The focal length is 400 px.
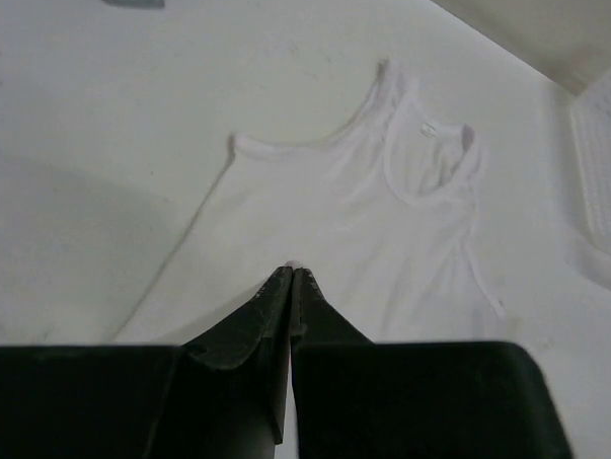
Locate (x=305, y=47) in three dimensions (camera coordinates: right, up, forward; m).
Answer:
(0.000, 0.196, 0.425)

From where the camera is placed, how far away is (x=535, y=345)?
463 millimetres

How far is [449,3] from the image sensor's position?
58.6cm

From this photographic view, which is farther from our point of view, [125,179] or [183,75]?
[183,75]

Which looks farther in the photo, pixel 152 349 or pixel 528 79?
pixel 528 79

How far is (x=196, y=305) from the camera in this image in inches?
11.70

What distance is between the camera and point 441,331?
401mm

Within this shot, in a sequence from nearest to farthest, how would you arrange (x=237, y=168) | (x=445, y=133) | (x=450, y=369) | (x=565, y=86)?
(x=450, y=369), (x=237, y=168), (x=445, y=133), (x=565, y=86)

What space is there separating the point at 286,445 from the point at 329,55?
42.5 centimetres

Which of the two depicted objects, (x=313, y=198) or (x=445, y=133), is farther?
(x=445, y=133)

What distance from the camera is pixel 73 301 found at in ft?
0.857

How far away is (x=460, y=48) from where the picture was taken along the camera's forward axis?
1.871ft

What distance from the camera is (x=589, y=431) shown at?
1.531ft

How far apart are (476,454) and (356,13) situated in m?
0.535

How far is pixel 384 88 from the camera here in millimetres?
466

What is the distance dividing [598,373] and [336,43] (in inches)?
20.85

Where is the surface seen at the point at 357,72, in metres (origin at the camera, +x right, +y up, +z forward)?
(0.059, 0.180, 0.453)

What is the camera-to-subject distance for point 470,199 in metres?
0.482

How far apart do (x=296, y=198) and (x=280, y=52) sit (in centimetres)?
16.0

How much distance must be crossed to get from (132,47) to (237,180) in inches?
5.63

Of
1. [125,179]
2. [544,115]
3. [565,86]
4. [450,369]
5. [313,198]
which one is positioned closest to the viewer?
[450,369]

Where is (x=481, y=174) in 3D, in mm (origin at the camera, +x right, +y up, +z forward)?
(226, 70, 506)

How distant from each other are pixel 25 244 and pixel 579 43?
79.2 cm
